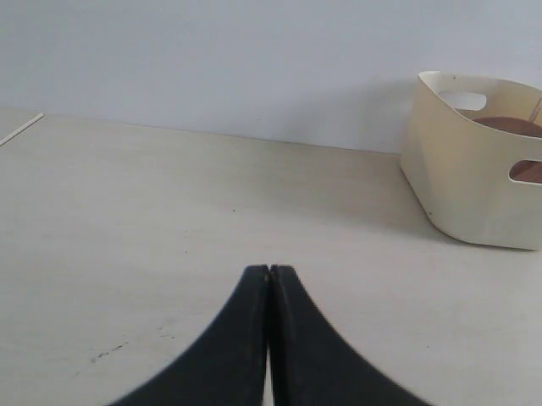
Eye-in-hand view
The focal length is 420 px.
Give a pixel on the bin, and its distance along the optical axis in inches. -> [470, 173], 18 in
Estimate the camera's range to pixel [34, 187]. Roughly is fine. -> That's 20 in.
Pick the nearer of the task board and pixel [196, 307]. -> I'd need a view that shows the task board, and this one doesn't.
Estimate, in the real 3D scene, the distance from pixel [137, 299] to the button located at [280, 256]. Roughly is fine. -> I can't find the button in this picture.
